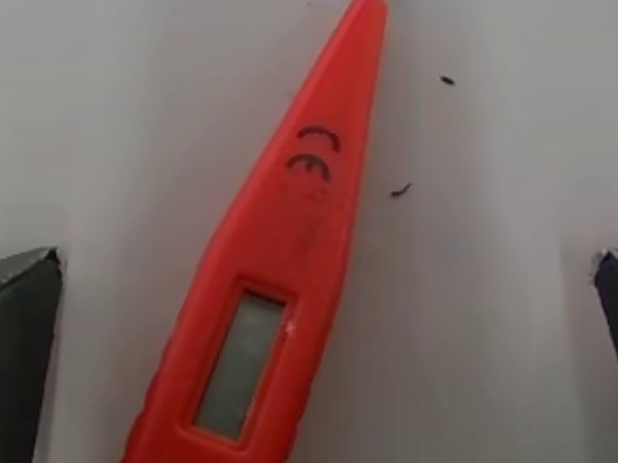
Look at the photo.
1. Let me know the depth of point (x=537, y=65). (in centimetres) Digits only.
12.2
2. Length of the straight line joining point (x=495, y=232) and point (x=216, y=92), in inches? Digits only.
1.7
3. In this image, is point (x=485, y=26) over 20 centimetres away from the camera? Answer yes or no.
No.
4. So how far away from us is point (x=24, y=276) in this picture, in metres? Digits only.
0.087
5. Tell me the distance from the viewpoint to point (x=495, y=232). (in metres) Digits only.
0.110
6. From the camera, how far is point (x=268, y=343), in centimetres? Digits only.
9.2
